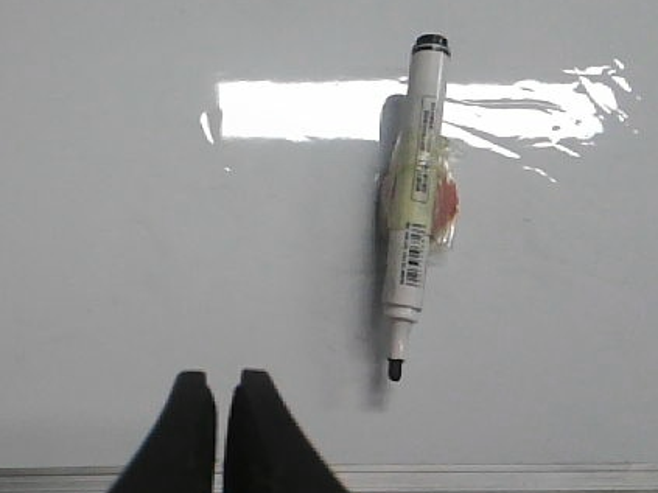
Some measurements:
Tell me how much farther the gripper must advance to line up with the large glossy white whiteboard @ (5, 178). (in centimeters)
Still 19 cm.
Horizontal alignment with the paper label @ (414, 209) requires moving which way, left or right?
That's right.
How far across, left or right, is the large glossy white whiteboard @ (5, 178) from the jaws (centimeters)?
It's 8 cm to the left.
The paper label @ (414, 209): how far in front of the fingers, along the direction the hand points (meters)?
I'd say 0.17 m.
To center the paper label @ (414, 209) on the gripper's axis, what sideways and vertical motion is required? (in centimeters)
Move the gripper 7 cm to the right and 3 cm down.
